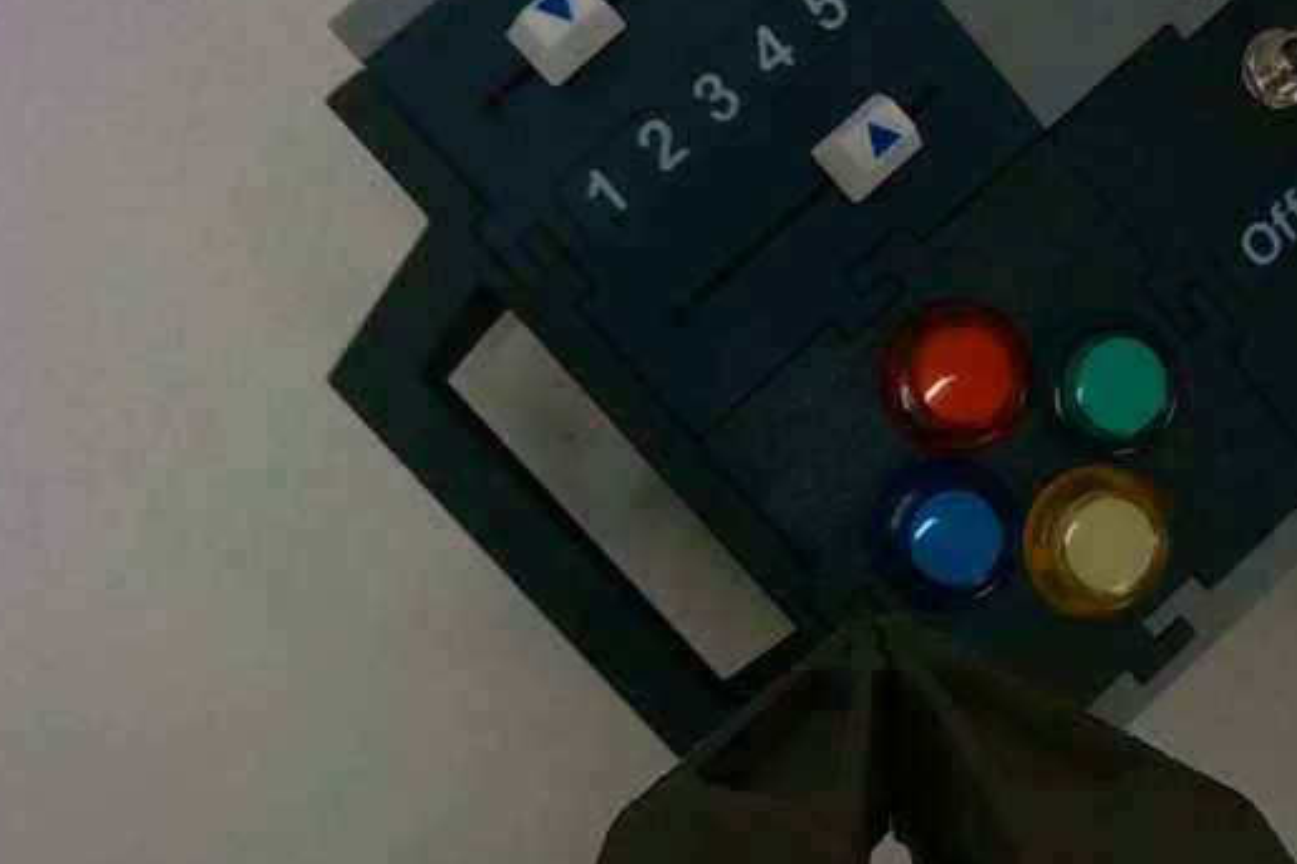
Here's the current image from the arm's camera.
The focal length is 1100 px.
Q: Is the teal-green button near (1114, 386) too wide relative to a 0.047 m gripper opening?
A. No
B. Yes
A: A
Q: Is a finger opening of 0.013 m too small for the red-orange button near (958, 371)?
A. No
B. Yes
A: B
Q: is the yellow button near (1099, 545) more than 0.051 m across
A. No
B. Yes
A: A
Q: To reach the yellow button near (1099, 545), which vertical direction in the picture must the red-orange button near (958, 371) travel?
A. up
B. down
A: B
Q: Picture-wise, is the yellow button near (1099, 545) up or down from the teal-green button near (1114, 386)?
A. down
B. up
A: A
